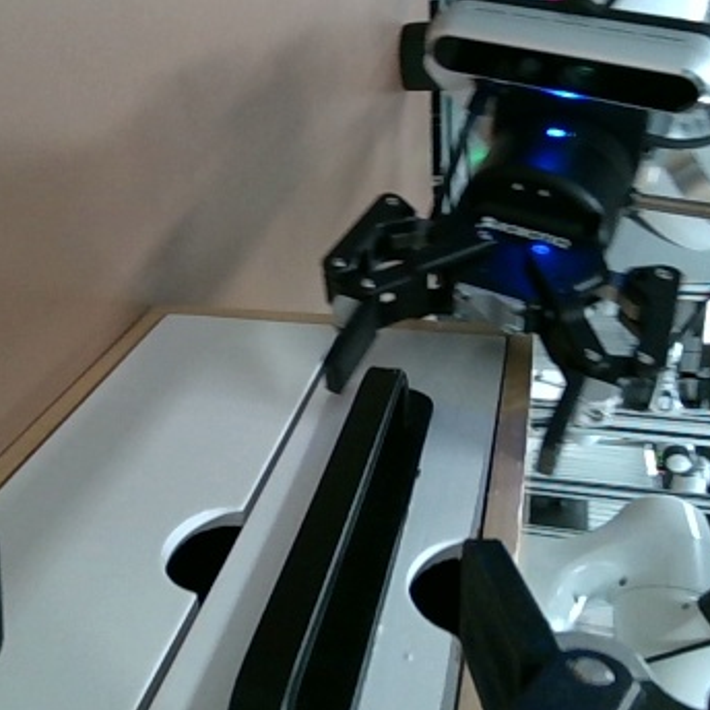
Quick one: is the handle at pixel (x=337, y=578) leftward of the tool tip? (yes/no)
No
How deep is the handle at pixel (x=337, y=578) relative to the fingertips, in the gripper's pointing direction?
3.5 inches
